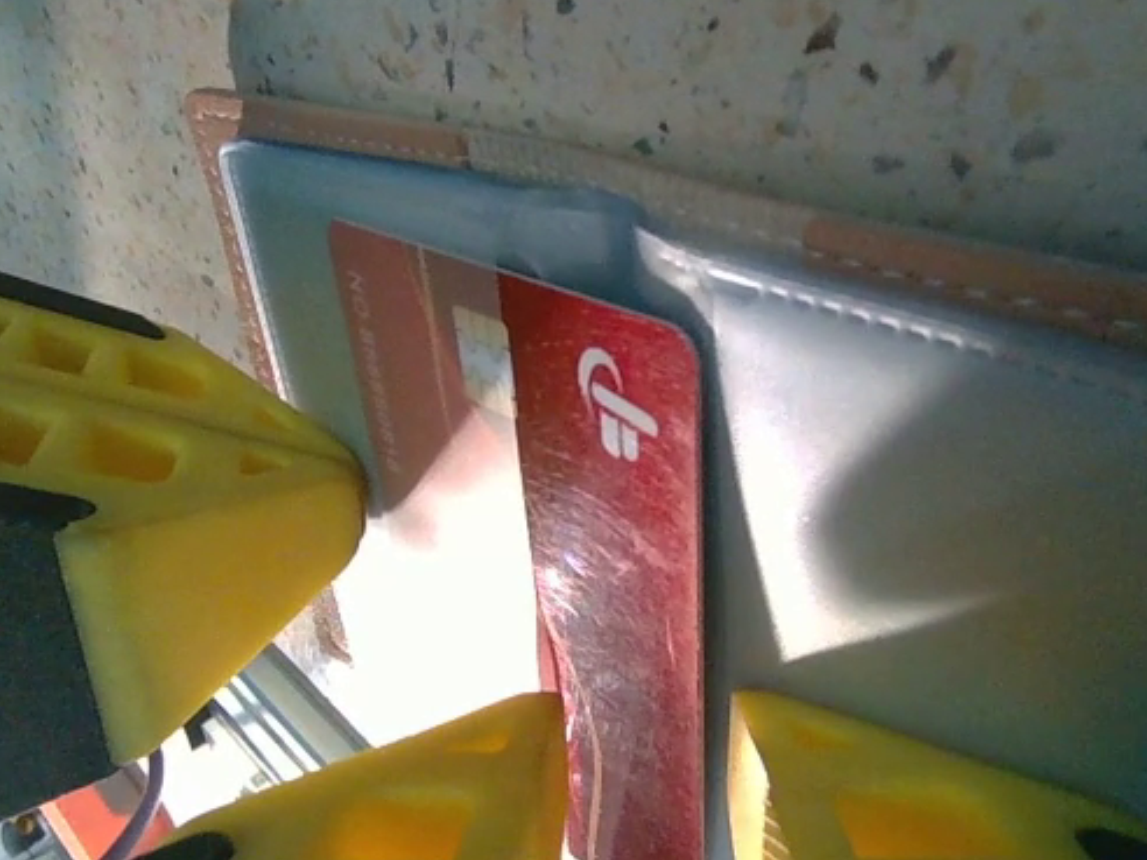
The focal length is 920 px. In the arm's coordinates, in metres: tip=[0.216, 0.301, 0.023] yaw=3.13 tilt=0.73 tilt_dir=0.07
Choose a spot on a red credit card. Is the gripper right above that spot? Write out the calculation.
Red credit card: pixel (630, 530)
Where the gripper would land: (674, 711)
Error right in the image: about -0.005 m
Error up in the image: about 0.021 m
Image right, in the arm's axes = (cos(yaw), sin(yaw)) = (cos(3.13), sin(3.13)) = (-1.000, 0.012)
Image up, in the arm's axes = (-sin(yaw), cos(yaw)) = (-0.012, -1.000)
Move = error right * image right + error up * image up = -0.005 * (-1.000, 0.012) + 0.021 * (-0.012, -1.000) = (0.005, -0.021) m
New position = tip + move = (0.216, 0.301) + (0.005, -0.021) = (0.221, 0.280) m
Distance to move = sqrt(0.005^2 + (-0.021)^2) = 0.022 m
Lined up (within 0.02 m)? 0.022 >= 0.02, so no
